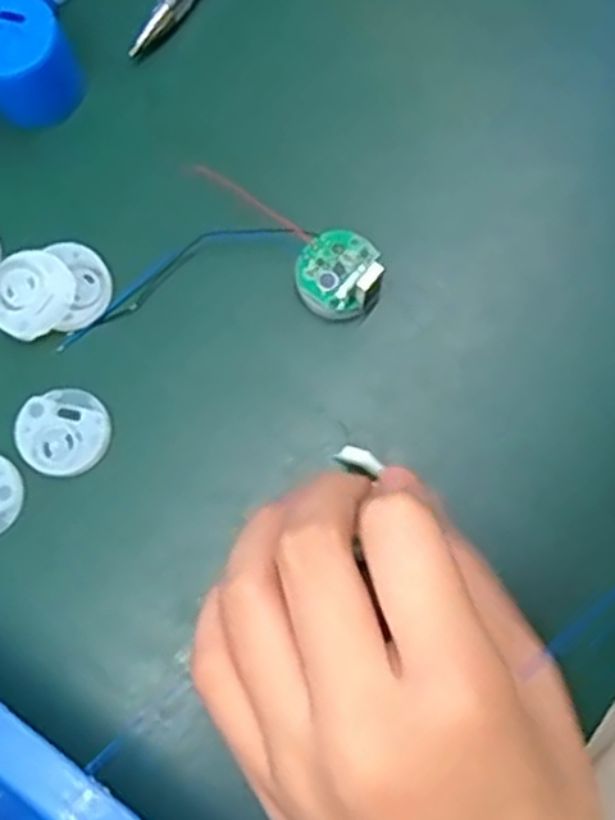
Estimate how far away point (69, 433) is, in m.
0.266
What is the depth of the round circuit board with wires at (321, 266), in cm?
27.1
